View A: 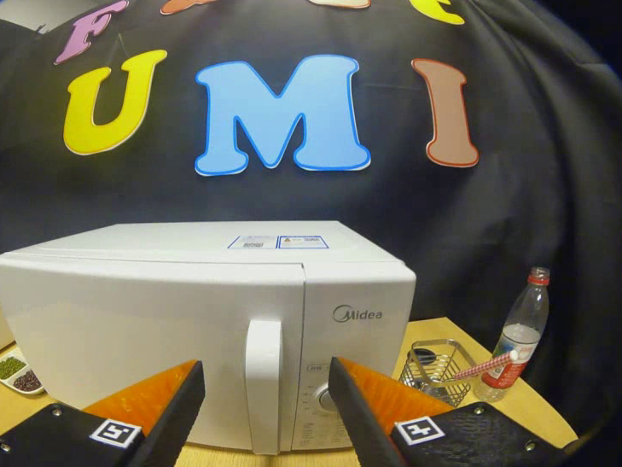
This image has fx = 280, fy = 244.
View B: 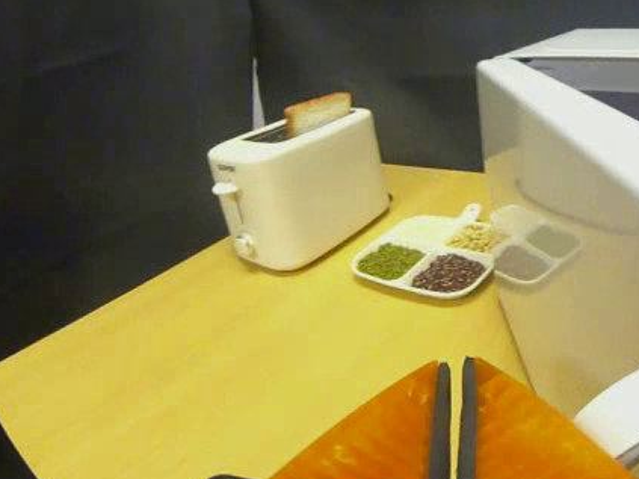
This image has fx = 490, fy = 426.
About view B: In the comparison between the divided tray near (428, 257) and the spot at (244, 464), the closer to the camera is the spot at (244, 464).
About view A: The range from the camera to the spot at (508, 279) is 50.7cm.
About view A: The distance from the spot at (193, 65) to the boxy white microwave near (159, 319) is 61.9cm.
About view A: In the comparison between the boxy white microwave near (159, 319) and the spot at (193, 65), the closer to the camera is the boxy white microwave near (159, 319).
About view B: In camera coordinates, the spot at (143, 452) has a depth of 36.9cm.
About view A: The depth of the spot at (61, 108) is 44.9cm.
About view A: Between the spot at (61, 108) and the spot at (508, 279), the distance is 122.0cm.
